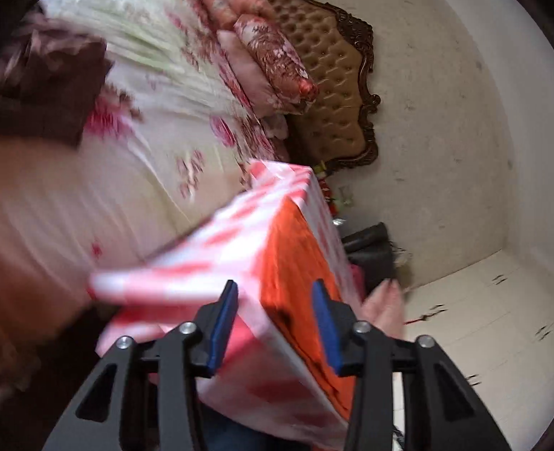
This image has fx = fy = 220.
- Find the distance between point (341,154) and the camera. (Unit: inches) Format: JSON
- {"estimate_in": 61.4}
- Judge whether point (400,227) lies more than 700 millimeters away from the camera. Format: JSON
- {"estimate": true}
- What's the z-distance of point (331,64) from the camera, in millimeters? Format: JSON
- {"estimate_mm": 1339}
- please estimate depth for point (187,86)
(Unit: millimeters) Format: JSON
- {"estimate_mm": 522}
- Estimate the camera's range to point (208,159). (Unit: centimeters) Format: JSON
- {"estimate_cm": 54.2}
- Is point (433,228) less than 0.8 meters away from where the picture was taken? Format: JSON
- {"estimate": false}
